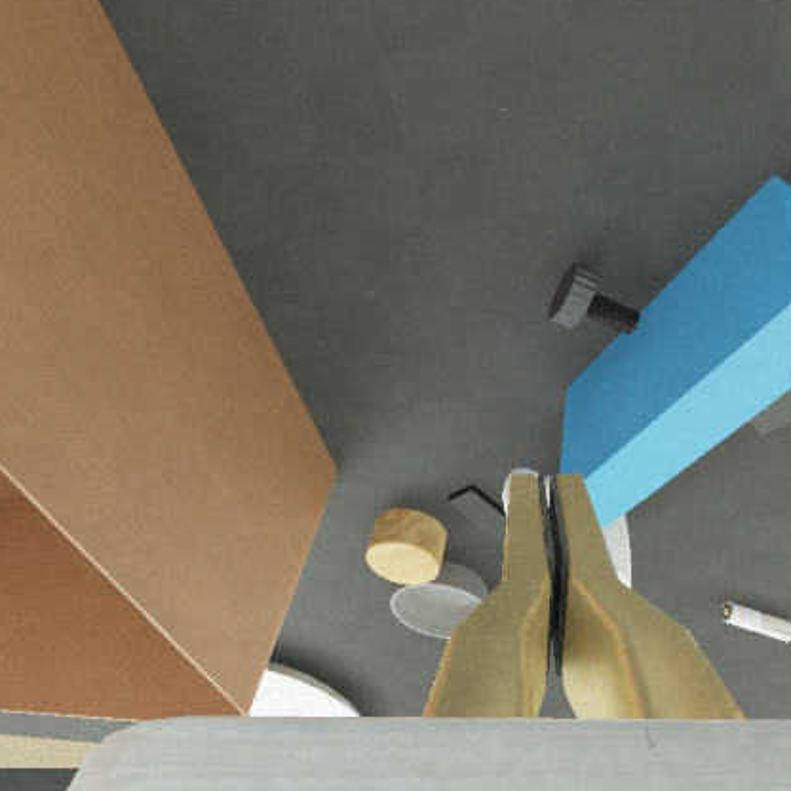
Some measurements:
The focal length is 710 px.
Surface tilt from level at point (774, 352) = 0 deg
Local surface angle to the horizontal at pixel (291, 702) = 0 deg
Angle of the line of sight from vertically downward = 45 deg
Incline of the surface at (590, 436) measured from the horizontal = 90 deg
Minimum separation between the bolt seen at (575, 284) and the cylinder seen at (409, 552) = 200 mm
